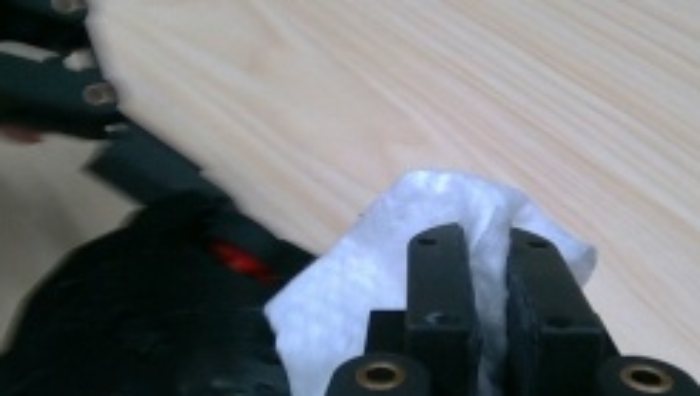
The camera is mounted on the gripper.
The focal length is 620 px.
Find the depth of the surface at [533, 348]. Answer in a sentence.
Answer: The surface at [533, 348] sits about 6.8 centimeters away.
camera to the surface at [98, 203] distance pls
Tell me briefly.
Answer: Roughly 19.8 centimeters.
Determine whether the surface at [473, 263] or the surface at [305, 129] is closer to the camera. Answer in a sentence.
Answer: The surface at [473, 263] is the nearer one.
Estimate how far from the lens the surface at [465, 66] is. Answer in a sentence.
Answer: The depth is 22.5 centimeters.
